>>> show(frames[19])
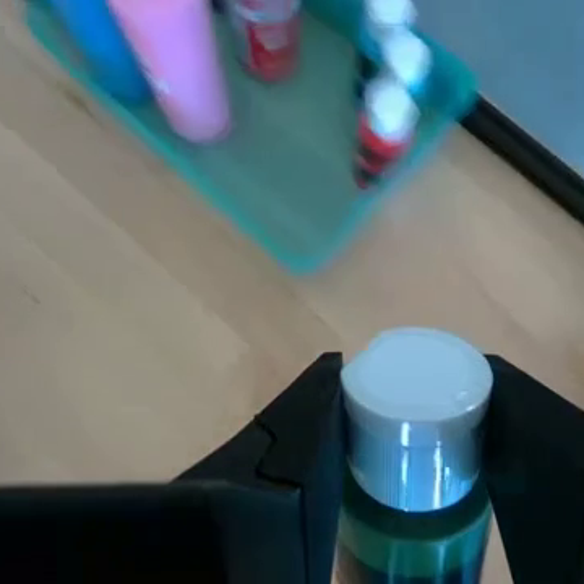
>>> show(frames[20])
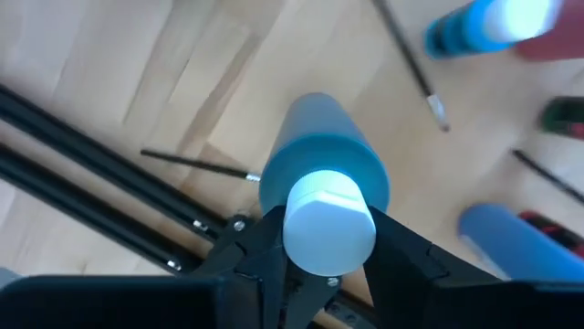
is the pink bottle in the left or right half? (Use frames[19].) left
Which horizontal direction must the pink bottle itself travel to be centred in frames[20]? left
